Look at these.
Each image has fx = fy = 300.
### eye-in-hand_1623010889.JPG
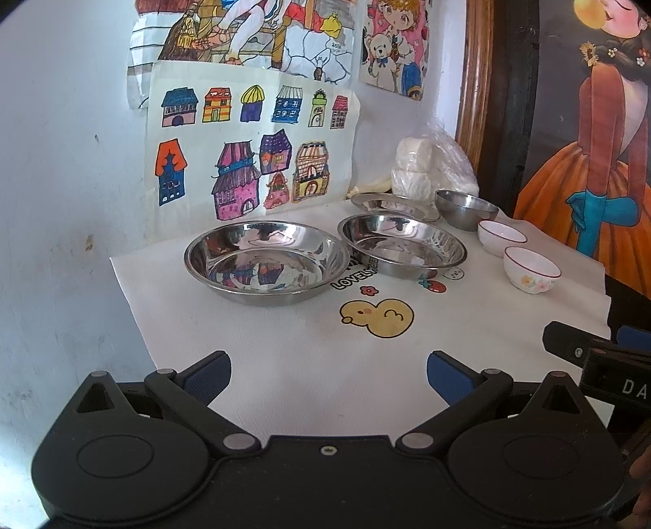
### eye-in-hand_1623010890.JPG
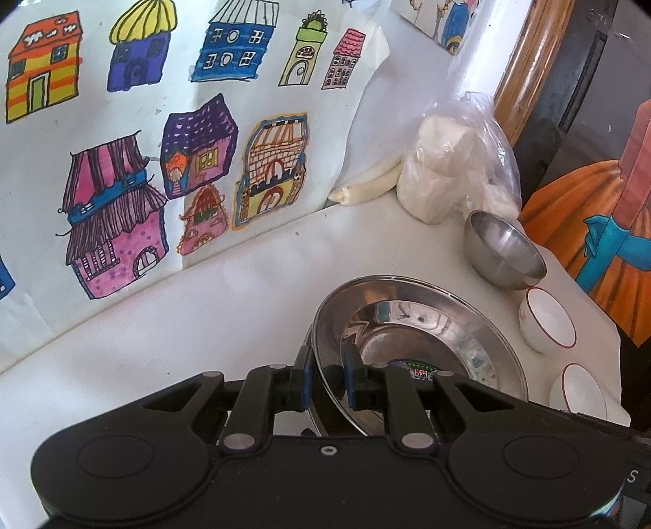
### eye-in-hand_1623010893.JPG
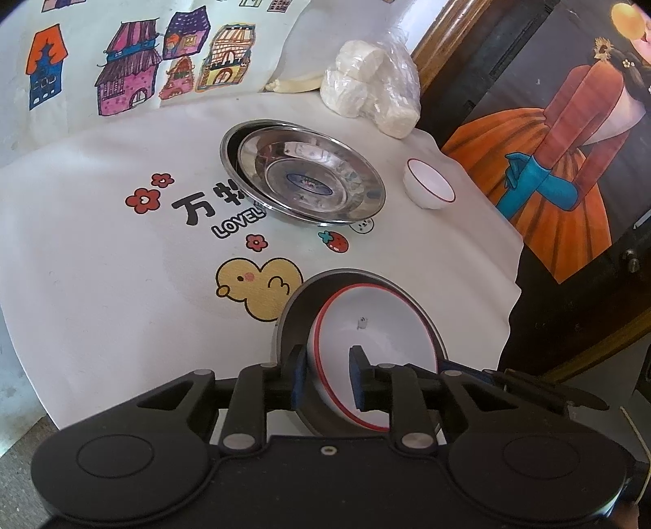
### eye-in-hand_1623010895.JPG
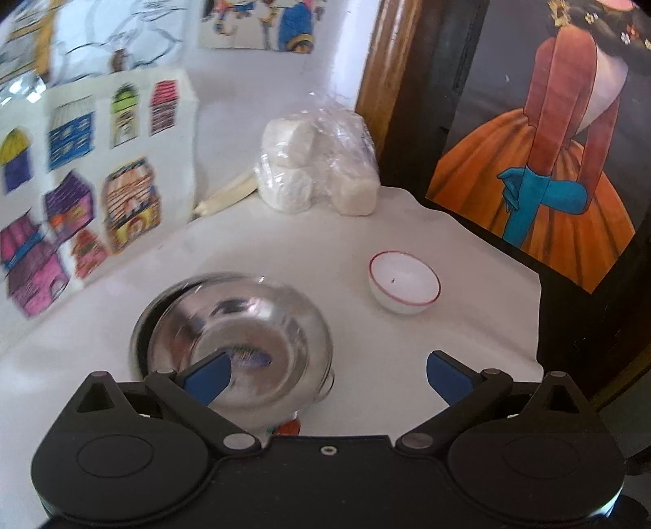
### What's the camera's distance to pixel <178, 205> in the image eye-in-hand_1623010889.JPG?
Approx. 35.0 cm.

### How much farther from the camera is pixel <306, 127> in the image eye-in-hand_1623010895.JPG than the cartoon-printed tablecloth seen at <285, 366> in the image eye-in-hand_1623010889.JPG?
16.4 cm.

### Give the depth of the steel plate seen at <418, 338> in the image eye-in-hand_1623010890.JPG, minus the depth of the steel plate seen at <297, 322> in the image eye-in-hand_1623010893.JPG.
4.3 cm.

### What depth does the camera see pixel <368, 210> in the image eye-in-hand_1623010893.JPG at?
Approx. 28.5 cm.

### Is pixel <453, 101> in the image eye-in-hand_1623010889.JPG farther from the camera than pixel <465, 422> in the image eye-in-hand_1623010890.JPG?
Yes.

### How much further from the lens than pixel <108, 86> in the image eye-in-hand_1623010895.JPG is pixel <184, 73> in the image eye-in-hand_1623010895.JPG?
Approx. 6.7 cm.

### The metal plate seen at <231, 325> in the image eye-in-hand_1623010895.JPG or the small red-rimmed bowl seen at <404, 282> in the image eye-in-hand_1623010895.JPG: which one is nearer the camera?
The metal plate.

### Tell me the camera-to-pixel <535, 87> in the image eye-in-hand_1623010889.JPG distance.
Approx. 61.8 cm.

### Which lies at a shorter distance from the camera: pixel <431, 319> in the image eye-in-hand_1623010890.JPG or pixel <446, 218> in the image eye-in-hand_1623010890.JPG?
Pixel <431, 319> in the image eye-in-hand_1623010890.JPG.

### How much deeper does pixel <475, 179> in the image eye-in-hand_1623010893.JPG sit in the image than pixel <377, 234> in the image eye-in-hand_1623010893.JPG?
Approx. 49.3 cm.

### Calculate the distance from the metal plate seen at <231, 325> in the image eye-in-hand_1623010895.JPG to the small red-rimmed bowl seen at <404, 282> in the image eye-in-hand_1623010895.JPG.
Approx. 21.4 cm.

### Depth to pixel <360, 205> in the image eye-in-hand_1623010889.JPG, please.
Approx. 51.0 cm.

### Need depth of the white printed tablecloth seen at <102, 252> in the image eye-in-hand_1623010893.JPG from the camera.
Approx. 17.6 cm.

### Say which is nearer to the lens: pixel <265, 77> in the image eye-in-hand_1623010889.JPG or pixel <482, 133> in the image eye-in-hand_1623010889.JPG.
Pixel <265, 77> in the image eye-in-hand_1623010889.JPG.

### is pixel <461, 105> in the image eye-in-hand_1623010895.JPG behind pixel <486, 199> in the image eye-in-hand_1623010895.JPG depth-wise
No.

